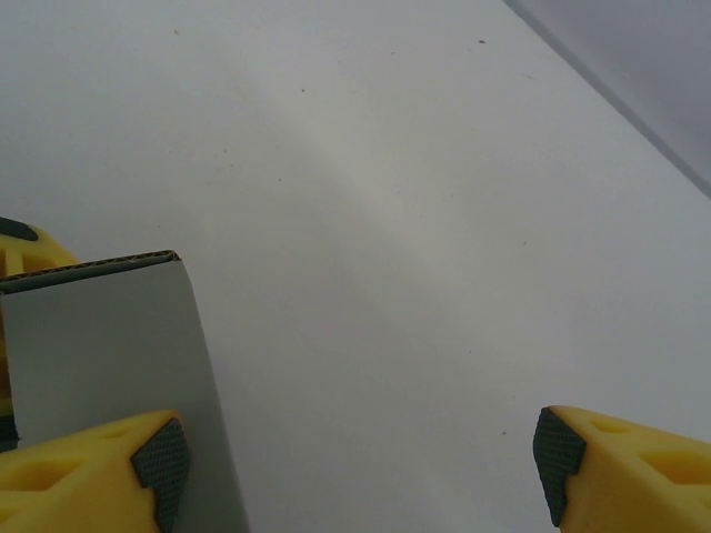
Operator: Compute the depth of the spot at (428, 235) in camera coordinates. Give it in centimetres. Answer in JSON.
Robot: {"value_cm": 25.0}
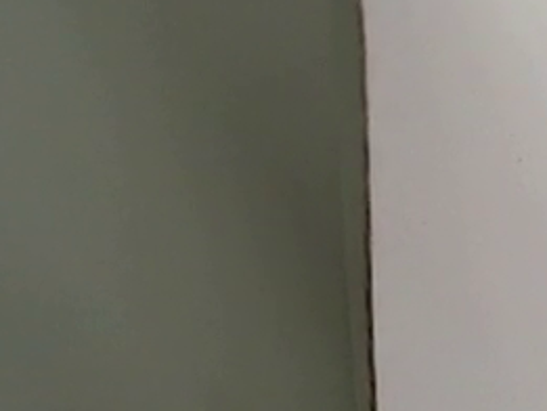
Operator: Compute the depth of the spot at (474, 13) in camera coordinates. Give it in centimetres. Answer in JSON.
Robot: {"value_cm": 28.6}
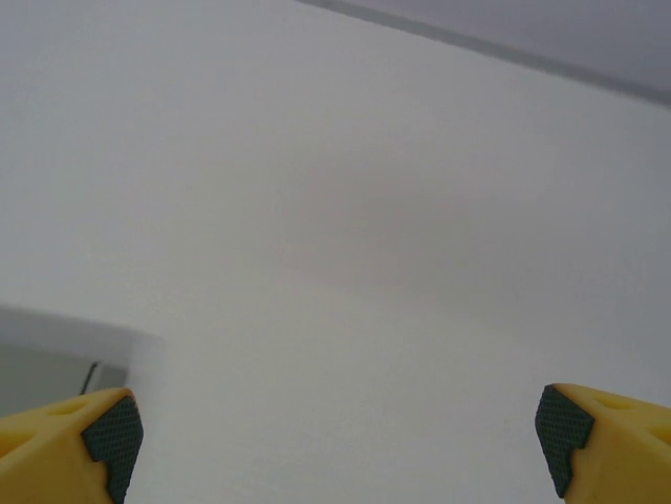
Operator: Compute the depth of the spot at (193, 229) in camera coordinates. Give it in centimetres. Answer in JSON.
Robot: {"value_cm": 32.6}
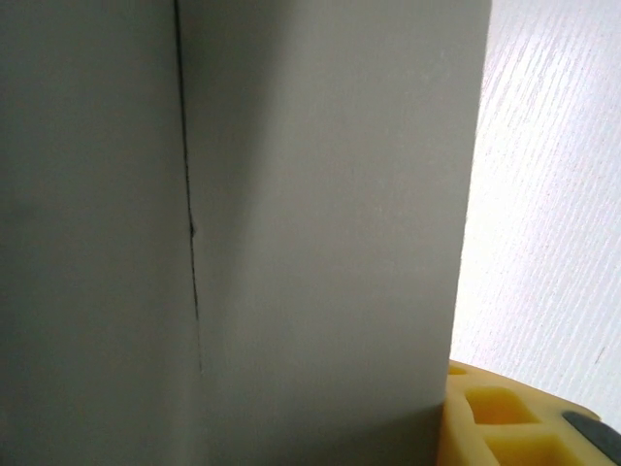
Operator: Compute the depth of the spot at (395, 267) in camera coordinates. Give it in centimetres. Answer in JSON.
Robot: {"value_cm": 5.7}
